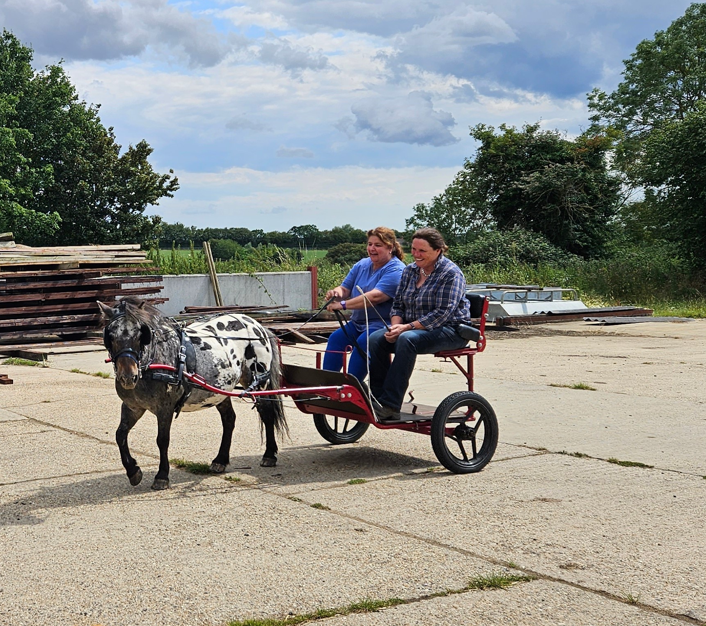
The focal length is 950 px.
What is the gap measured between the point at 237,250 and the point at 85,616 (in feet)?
84.2

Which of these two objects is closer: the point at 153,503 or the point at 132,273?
the point at 153,503

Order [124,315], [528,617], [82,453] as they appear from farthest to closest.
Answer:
1. [82,453]
2. [124,315]
3. [528,617]

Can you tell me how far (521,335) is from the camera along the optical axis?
20.1 metres

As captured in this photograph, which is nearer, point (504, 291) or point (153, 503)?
point (153, 503)

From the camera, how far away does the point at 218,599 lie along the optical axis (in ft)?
13.8

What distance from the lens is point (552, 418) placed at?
9252 millimetres

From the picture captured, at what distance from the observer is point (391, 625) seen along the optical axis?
3932 mm

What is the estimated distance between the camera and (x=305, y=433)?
863 centimetres

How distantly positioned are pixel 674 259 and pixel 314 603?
97.7 feet

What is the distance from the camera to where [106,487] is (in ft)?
21.1

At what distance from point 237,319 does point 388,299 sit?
1319 millimetres

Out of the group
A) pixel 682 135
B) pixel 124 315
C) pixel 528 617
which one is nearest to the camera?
pixel 528 617

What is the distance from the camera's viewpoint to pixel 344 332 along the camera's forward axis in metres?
7.47

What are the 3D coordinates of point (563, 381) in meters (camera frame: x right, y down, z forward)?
(2.69, 0.87, 12.12)

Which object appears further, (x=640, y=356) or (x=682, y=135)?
(x=682, y=135)

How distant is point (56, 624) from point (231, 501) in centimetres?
215

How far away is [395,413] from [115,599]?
3.18 m

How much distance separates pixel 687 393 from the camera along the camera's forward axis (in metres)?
10.8

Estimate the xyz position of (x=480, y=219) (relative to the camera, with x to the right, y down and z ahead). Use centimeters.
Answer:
(542, -395, 4016)

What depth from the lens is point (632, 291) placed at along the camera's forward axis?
30.4m

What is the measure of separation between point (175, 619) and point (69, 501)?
233cm

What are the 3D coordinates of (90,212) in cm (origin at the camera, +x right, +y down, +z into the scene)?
(-1270, -485, 4596)
